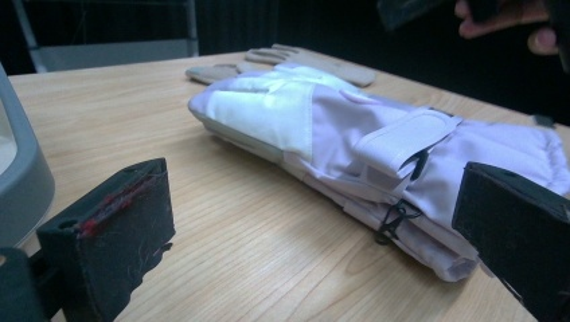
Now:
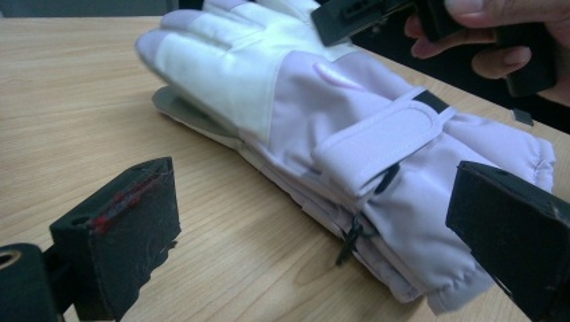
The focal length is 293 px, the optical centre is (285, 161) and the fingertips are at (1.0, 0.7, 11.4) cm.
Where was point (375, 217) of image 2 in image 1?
[415, 199]
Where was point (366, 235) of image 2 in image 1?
[410, 216]
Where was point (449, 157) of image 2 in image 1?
[468, 146]
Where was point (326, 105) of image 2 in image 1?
[355, 121]
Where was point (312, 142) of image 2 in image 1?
[350, 150]
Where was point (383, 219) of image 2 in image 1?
[423, 200]
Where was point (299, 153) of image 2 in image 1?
[339, 163]
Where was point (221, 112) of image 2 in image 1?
[266, 140]
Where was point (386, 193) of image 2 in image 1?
[421, 178]
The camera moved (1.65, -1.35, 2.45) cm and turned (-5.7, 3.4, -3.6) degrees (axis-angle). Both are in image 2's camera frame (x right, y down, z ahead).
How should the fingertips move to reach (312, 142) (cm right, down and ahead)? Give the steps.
Match in image 1: (350, 150)
Lens distortion: small
Corrected for the turn = (350, 150) rotated by (5.7, -3.4, 3.6) degrees = (334, 124)
Parallax in x = 334 - 312 = 22 px
Pixels from centre = 334 - 285 = 49 px
Depth = (focal length × move right - pixels from centre × move ahead) / parallax = (293 × 1.65 - 49 × 2.45) / 22 = (483.45 - 120.05) / 22 = 363.4 / 22 = 16.5 cm
Right of the camera = (x - centre x) × depth / focal length = (312 - 285) × 16.5 / 293 = 1.5 cm
Down from the camera = (y - centre y) × depth / focal length = (142 - 161) × 16.5 / 293 = -1.1 cm
From the fingertips = (right, down, depth) - fingertips = (1.5, -1.1, 16.5) - (1.0, 0.7, 11.4) = (0.5, -1.8, 5.1) cm
Would the fingertips close on that exact spot? no
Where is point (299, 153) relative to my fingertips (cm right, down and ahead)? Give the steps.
Match in image 1: (339, 163)
Lens distortion: small
Corrected for the turn = (339, 163) rotated by (5.7, -3.4, 3.6) degrees = (322, 137)
Parallax in x = 322 - 299 = 23 px
Pixels from centre = 322 - 285 = 37 px
Depth = (focal length × move right - pixels from centre × move ahead) / parallax = (293 × 1.65 - 37 × 2.45) / 23 = (483.45 - 90.65) / 23 = 392.8 / 23 = 17.1 cm
Right of the camera = (x - centre x) × depth / focal length = (299 - 285) × 17.1 / 293 = 0.8 cm
Down from the camera = (y - centre y) × depth / focal length = (153 - 161) × 17.1 / 293 = -0.5 cm
From the fingertips = (right, down, depth) - fingertips = (0.8, -0.5, 17.1) - (1.0, 0.7, 11.4) = (-0.2, -1.2, 5.7) cm
Would the fingertips close on that exact spot? no
